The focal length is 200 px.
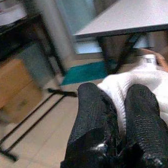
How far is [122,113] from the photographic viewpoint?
0.265ft

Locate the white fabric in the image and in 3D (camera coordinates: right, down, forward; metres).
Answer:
(158, 90), at (0.043, 0.004, 0.112)

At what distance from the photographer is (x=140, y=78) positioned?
0.109 m

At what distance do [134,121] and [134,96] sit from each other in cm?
1.7

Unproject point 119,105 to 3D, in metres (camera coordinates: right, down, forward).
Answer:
(0.015, 0.009, 0.083)

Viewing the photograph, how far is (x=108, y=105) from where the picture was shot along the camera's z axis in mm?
76

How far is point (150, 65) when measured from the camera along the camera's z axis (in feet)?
0.417

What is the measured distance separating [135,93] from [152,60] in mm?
52

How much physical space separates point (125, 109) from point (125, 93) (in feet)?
0.038

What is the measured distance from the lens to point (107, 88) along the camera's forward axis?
9.1 cm

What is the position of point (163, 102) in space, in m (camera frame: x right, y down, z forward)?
(0.041, 0.010, 0.103)

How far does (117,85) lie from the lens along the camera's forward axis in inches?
3.67

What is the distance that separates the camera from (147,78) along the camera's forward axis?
0.113m

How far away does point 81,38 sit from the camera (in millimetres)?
734
